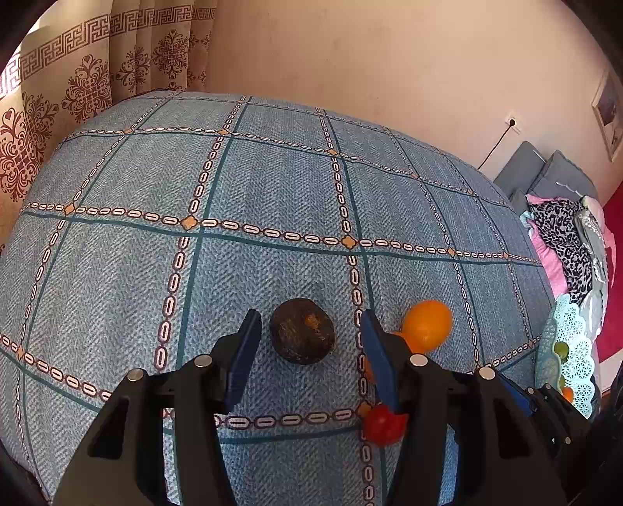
Poking the dark brown round fruit located at (302, 331) so it drifts away from the yellow-orange fruit located at (426, 325): left or right side, as the camera sees it?
right
A curtain drawn across the picture starting from the right side would cover which first, the yellow-orange fruit located at (426, 325) or the dark brown round fruit located at (302, 331)?
the yellow-orange fruit
If pixel rows were numbered from the bottom of the photo upward, which of the red tomato located at (384, 424) or the dark brown round fruit located at (302, 331) would sit on a higher-numbered row?
the dark brown round fruit
If the photo is rotated 90 degrees clockwise, which ends up farther right: the red tomato located at (384, 424) or the yellow-orange fruit located at (426, 325)?
the yellow-orange fruit
